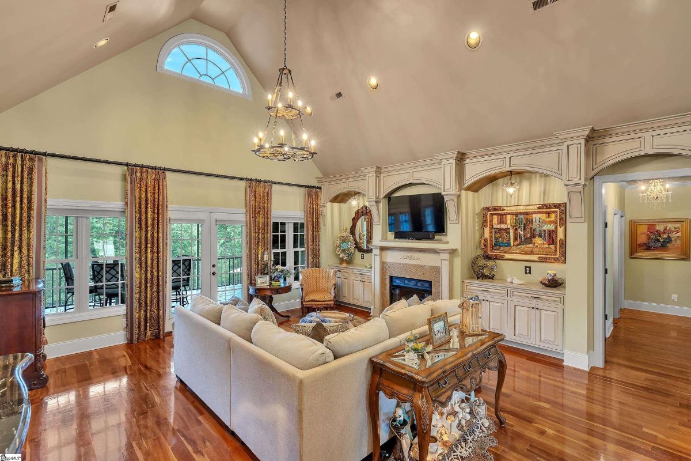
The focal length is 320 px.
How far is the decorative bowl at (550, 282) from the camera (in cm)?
441.0
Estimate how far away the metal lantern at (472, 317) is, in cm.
283.8
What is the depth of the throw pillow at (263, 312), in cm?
315.0
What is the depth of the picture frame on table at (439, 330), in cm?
254.9
